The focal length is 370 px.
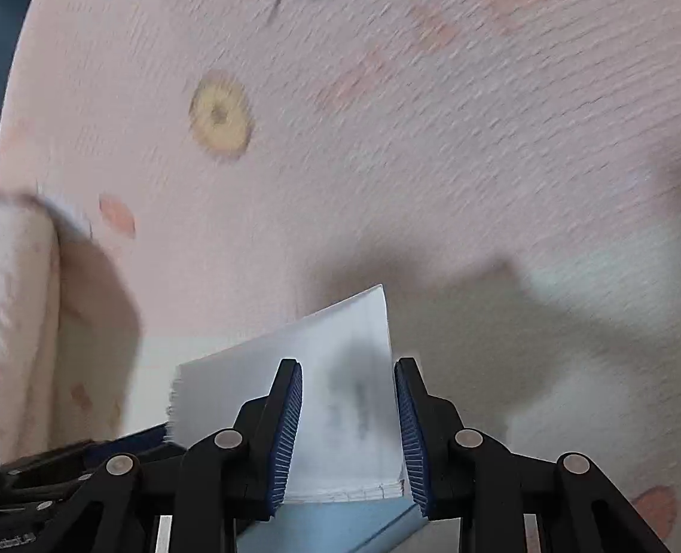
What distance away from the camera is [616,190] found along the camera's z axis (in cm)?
14.2

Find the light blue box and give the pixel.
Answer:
[318, 544]

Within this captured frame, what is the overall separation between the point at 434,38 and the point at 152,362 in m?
0.47

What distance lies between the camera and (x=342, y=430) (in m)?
0.13

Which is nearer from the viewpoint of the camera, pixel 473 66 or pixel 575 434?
pixel 473 66

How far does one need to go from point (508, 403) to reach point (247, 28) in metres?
0.28

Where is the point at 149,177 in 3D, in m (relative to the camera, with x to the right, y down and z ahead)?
(-0.163, -0.084, 0.276)

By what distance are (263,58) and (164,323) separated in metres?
0.34

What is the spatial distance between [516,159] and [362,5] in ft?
0.35

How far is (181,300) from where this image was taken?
364mm

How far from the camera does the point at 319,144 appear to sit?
0.647 feet

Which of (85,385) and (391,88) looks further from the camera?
(85,385)

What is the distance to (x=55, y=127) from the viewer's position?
28.8cm

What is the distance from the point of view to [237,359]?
0.582 feet

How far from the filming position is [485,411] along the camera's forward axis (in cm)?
22.1

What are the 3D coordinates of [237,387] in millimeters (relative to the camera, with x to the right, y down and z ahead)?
(-50, 54, 170)

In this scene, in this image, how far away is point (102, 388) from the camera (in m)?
0.50

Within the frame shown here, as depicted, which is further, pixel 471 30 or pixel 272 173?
pixel 272 173

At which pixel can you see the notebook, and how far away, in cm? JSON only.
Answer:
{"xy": [342, 407], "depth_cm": 13.7}
